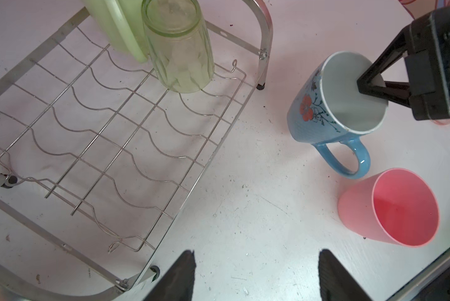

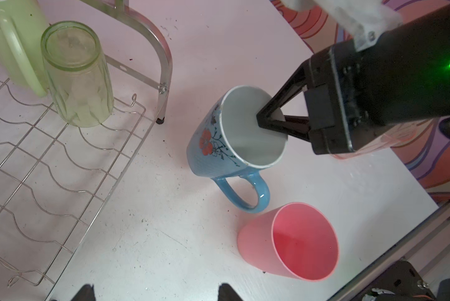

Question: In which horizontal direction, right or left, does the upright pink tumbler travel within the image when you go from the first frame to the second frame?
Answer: left

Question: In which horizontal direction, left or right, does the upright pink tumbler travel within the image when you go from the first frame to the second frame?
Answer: left

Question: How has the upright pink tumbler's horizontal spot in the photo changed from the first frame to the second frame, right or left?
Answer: left

